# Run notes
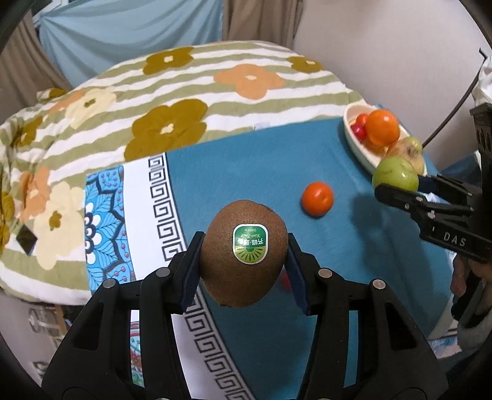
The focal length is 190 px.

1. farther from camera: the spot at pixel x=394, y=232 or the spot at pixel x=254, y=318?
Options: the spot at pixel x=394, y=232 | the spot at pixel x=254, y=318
the spot at pixel x=394, y=232
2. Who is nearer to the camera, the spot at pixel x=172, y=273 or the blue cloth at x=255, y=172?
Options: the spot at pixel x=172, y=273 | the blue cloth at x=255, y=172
the spot at pixel x=172, y=273
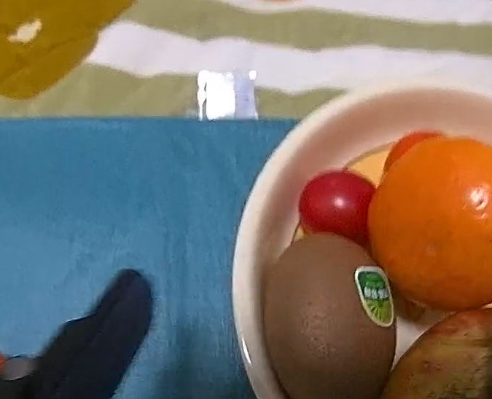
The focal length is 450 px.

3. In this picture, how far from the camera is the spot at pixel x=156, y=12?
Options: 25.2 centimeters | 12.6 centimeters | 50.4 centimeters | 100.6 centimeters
50.4 centimeters
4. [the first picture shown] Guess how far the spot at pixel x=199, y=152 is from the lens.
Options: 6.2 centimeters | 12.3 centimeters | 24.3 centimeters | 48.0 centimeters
24.3 centimeters
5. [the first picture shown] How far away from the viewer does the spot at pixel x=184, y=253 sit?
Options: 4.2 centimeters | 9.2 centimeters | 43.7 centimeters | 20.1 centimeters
9.2 centimeters
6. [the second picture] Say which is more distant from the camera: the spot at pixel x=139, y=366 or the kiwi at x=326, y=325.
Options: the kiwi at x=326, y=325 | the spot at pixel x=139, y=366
the spot at pixel x=139, y=366
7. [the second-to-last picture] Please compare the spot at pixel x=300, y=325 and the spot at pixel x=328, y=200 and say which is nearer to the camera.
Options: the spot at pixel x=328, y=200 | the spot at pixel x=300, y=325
the spot at pixel x=300, y=325
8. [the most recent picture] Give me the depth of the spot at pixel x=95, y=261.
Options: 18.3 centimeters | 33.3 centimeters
18.3 centimeters
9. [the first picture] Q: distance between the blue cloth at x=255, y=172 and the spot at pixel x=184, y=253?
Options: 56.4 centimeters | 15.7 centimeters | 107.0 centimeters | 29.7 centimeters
15.7 centimeters
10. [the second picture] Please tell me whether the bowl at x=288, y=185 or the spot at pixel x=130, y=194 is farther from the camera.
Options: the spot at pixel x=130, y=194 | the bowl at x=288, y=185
the spot at pixel x=130, y=194
